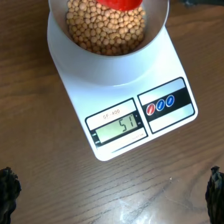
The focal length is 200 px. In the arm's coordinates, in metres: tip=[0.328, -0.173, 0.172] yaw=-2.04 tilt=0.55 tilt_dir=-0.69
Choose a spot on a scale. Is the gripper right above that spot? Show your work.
Scale: pixel (162, 69)
Going straight down, the gripper lands at: (95, 149)
Offset right in the image ≈ 0.085 m
Offset up in the image ≈ 0.105 m
Image right, in the arm's axes = (cos(yaw), sin(yaw)) = (cos(-2.04), sin(-2.04)) = (-0.452, -0.892)
Image up, in the arm's axes = (-sin(yaw), cos(yaw)) = (0.892, -0.452)
Move = offset right × image right + offset up × image up = 0.085 × (-0.452, -0.892) + 0.105 × (0.892, -0.452) = (0.055, -0.123) m
New position = tip + move = (0.328, -0.173) + (0.055, -0.123) = (0.383, -0.296) m
Length of the move = √(0.055² + (-0.123)²) = 0.135 m
Lined up (within 0.02 m)? 0.135 ≥ 0.02, so no
